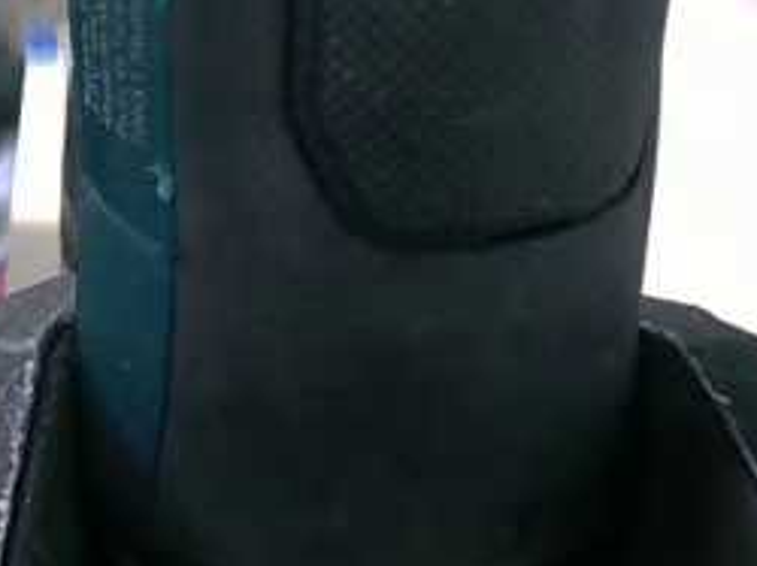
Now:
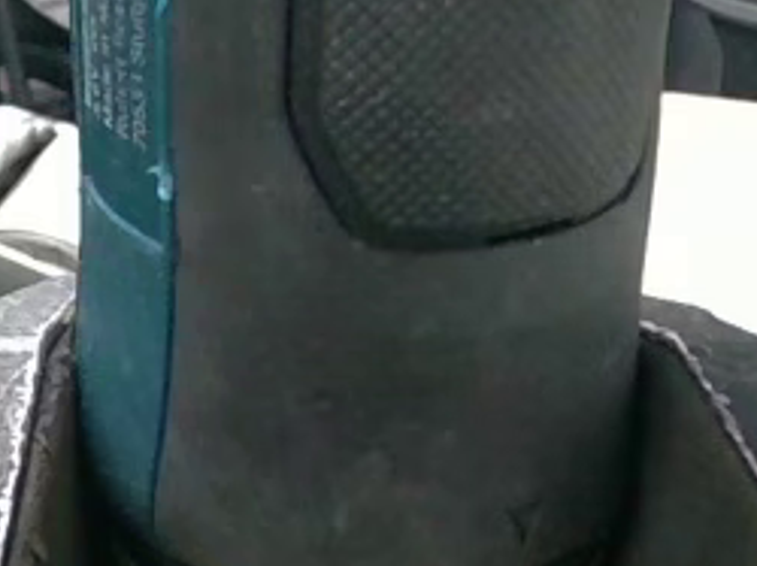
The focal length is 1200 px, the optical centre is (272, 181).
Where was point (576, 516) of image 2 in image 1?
on the gripper
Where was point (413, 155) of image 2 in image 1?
moved
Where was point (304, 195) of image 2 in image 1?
moved
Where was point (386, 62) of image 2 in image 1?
moved
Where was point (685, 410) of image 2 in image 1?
on the gripper
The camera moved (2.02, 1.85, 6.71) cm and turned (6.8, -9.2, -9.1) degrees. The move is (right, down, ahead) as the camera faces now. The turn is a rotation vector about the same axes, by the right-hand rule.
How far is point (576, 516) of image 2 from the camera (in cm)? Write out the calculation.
Match in image 1: it moves with the camera, so can't triangulate
Estimated depth ~ 7.7 cm
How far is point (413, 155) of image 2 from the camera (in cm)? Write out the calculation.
Match in image 1: it moved, so can't triangulate
Estimated depth ~ 6.3 cm
